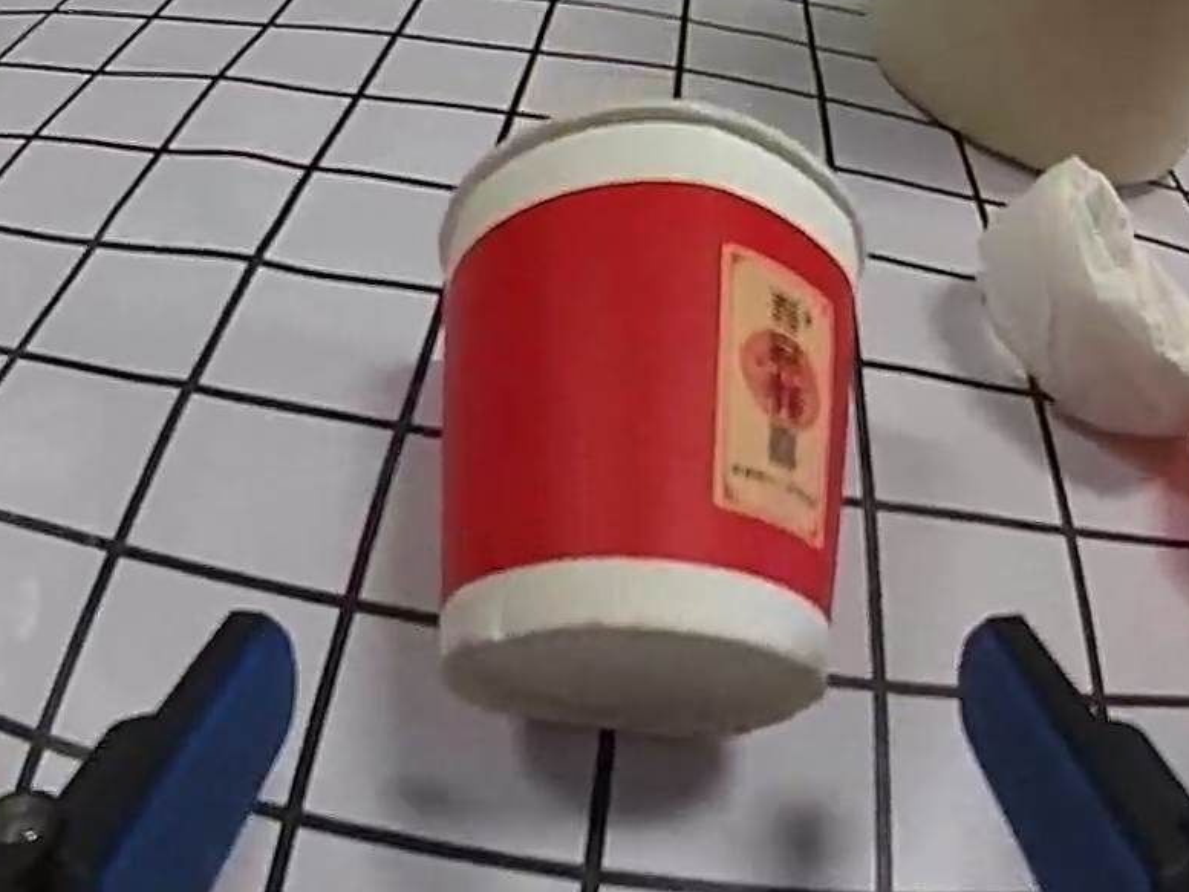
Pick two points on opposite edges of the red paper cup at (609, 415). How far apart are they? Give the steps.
True span ≈ 5.8 cm
Endpoints: (441, 408), (852, 426)
Apparent span = √((852 − 441)² + (426 − 408)²) = 411 px
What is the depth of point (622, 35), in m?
0.288
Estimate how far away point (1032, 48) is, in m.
0.241
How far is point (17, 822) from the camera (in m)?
0.066
